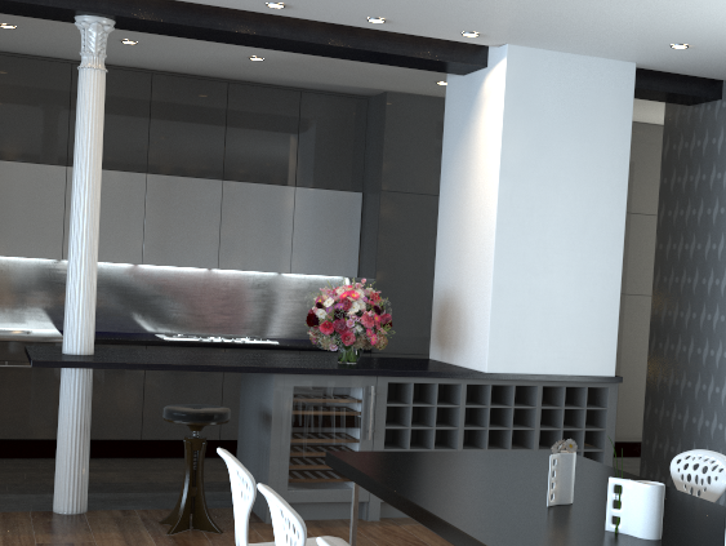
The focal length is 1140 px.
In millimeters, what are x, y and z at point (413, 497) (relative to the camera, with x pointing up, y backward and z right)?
(-804, -4065, 180)

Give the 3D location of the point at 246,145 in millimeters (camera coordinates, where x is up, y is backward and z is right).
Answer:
(1029, -9382, -933)

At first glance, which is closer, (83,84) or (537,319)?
(83,84)

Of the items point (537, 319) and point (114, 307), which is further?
point (114, 307)

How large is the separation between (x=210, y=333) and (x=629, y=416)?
3.76m

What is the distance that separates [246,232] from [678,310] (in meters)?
3.49

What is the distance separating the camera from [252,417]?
7276mm

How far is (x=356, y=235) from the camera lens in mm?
9683

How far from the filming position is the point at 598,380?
741 centimetres

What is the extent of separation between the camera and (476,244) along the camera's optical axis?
7.42 metres

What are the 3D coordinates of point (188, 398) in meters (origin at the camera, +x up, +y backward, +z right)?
(-0.96, -8.86, -1.33)

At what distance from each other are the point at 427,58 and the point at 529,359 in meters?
2.02

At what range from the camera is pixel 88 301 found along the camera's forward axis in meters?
6.81

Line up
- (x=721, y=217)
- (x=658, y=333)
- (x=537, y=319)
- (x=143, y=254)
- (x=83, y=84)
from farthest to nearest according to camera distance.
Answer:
(x=143, y=254), (x=658, y=333), (x=721, y=217), (x=537, y=319), (x=83, y=84)

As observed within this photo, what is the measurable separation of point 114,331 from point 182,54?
2.41 m

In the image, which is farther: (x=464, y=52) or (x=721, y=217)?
(x=721, y=217)

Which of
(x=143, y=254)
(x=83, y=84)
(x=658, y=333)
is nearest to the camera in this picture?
(x=83, y=84)

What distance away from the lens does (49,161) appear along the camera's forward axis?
8917mm

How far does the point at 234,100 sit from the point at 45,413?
286cm

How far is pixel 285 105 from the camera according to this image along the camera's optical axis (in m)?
9.48

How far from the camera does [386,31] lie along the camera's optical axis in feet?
23.6

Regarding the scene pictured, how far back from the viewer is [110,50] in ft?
27.8

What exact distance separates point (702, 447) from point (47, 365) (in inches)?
176
